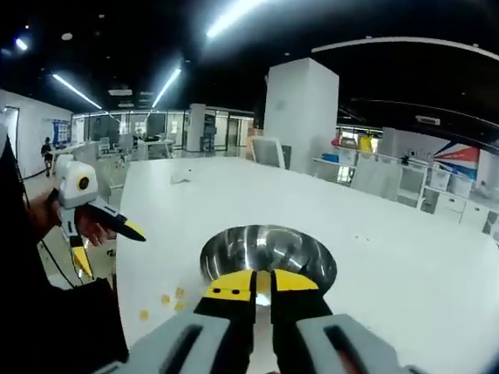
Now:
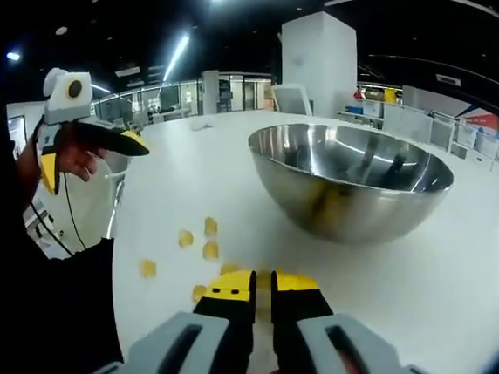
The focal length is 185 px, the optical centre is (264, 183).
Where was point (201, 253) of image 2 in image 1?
[176, 308]
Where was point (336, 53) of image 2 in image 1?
[318, 99]
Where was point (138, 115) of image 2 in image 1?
[124, 138]
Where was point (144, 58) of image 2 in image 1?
[137, 83]
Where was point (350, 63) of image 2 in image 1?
[330, 108]
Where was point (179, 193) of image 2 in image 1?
[161, 262]
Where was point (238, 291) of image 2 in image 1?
on the gripper
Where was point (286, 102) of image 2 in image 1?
[263, 152]
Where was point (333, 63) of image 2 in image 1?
[314, 109]
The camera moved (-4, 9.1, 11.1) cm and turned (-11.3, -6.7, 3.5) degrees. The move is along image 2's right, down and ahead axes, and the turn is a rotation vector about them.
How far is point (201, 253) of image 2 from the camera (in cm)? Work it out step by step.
Same point in image 1: (176, 308)
Lens distortion: too large to triangulate
Depth by eye ≈ 14.9 cm
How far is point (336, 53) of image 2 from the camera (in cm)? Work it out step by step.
Same point in image 1: (318, 99)
Lens distortion: too large to triangulate
Depth by eye ≈ 236.4 cm
